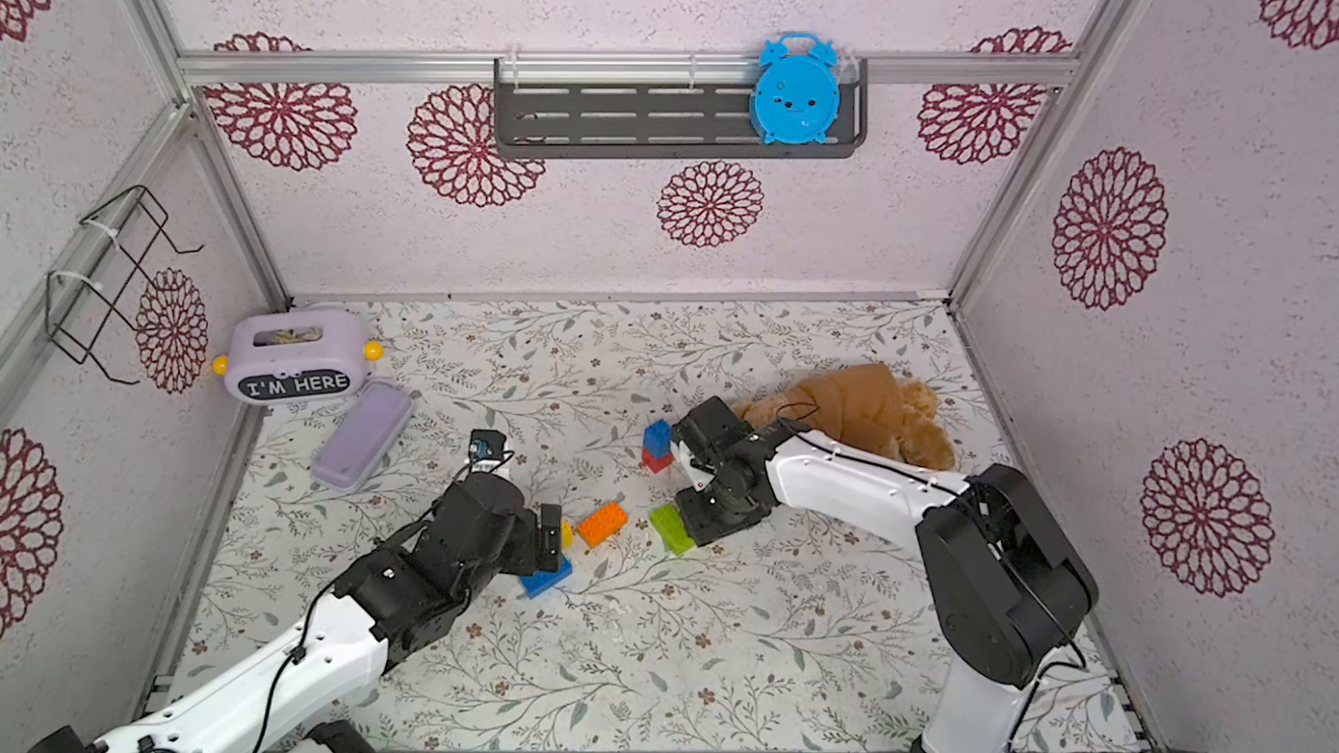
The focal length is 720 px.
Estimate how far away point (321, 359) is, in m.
1.040
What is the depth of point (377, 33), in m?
0.926
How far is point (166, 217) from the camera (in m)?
0.874
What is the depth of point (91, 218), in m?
0.797
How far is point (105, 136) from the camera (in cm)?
83.6
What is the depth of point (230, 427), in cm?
113.3
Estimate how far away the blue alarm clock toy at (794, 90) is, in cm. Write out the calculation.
Real span ≈ 11.0 cm
Endpoints: (750, 90), (837, 90)
Span in the image = 837 - 750 = 87 px
Depth = focal length · real span / span in the image = 720 · 11.0 / 87 = 91.0 cm
